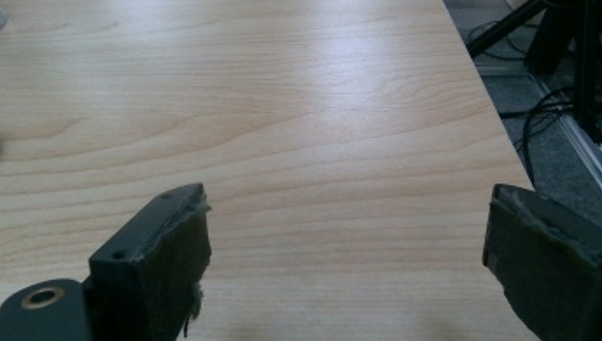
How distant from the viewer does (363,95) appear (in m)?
0.19

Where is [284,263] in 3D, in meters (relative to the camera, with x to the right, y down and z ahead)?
(-0.006, 0.032, 0.130)

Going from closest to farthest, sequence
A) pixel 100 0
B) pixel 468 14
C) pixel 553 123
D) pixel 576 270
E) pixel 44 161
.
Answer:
pixel 576 270 → pixel 44 161 → pixel 100 0 → pixel 553 123 → pixel 468 14

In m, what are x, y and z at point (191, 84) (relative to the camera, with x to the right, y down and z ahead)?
(-0.057, -0.045, 0.204)

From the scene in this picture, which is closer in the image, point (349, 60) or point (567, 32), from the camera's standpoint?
point (349, 60)

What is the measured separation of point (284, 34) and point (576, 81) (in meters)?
1.24

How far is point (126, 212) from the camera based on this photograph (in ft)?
0.49

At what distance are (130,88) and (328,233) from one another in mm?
137

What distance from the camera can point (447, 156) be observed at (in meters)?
0.16

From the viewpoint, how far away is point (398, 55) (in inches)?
8.47

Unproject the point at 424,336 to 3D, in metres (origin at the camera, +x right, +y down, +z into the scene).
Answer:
(0.037, 0.050, 0.111)

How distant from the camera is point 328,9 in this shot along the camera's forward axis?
0.843 ft

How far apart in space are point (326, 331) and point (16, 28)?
278mm

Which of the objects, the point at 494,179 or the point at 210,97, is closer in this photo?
the point at 494,179

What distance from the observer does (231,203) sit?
0.15 m

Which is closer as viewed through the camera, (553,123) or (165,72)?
(165,72)

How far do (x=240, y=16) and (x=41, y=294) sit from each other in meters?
0.23

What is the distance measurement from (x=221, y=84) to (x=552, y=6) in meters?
1.28

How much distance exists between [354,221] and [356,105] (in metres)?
0.07

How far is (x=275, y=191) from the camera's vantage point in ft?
0.50

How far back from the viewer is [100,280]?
0.211ft

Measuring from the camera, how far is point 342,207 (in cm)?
14.5

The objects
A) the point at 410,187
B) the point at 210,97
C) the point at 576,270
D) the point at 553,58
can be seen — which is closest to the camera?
the point at 576,270
